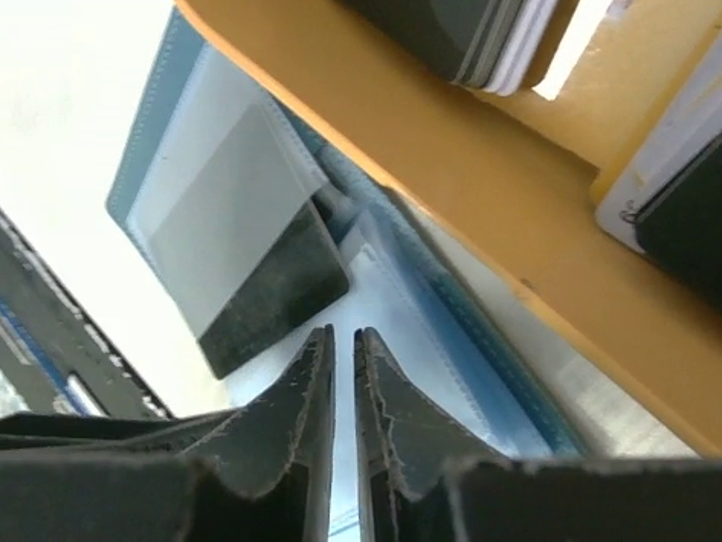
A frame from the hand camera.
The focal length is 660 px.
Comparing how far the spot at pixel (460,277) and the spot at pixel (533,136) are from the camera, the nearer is the spot at pixel (533,136).
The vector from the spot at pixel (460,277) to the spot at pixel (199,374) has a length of 13.2 centimetres.
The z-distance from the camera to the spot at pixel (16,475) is 3.4 centimetres.
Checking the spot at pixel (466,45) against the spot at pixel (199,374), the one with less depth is the spot at pixel (466,45).
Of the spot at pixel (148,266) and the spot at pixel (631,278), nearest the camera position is the spot at pixel (631,278).
